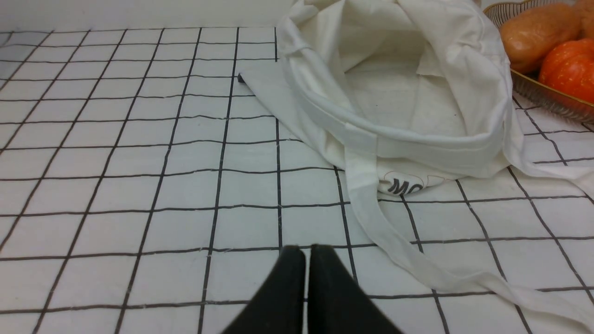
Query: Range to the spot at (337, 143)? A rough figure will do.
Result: 13 in
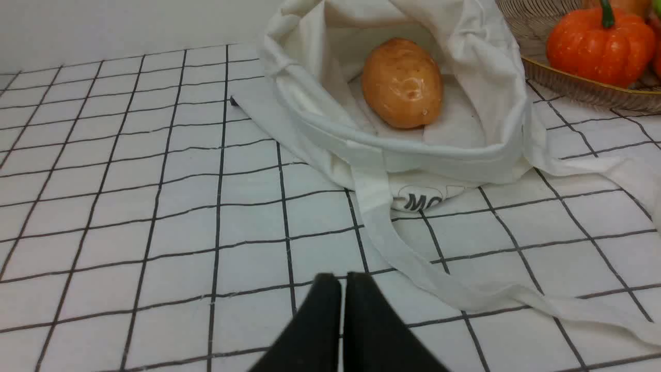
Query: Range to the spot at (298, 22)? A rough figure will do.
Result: 14 in
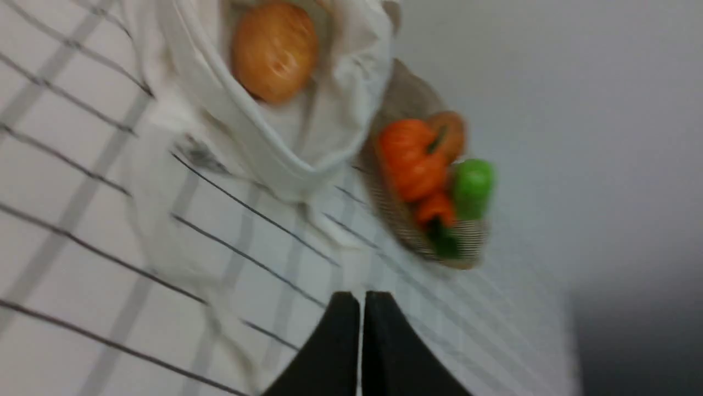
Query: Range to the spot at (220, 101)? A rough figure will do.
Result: 11 in
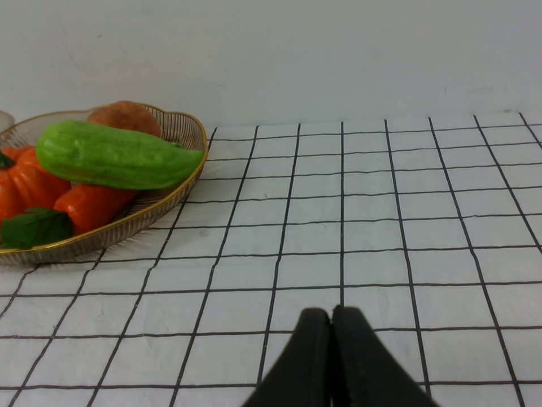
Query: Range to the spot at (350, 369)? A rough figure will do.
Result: 3 in
